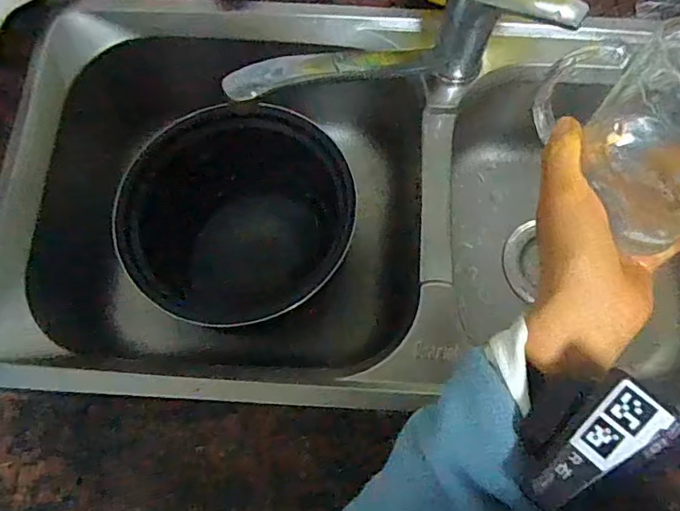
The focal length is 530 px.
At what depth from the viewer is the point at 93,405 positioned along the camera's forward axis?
428mm

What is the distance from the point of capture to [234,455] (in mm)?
425

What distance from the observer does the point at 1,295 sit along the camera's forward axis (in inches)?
18.12

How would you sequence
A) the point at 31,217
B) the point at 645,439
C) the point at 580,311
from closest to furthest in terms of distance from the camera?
the point at 645,439
the point at 580,311
the point at 31,217

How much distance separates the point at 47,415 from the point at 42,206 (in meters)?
0.197

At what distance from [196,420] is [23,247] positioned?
0.229 metres

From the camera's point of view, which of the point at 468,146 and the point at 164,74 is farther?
the point at 468,146

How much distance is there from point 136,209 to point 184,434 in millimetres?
228

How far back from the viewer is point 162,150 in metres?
0.563

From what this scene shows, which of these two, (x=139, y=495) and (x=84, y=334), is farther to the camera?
(x=84, y=334)

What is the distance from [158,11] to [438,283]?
0.413 meters

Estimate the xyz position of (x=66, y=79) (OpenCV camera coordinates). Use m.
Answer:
(-0.273, -0.176, 0.523)

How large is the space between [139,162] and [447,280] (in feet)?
1.084

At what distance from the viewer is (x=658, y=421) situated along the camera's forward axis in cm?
22.0

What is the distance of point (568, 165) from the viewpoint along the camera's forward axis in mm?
278

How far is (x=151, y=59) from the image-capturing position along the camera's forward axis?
57.7cm

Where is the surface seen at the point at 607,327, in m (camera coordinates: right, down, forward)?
(0.133, 0.036, 0.263)

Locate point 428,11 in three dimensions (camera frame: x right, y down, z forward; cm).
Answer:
(9.0, -24.9, 54.0)

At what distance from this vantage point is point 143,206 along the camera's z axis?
1.747ft

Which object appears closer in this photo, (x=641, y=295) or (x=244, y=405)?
(x=641, y=295)

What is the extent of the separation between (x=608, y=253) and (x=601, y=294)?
21 mm

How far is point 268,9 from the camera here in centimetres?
53.7

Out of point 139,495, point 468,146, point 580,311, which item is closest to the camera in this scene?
point 580,311
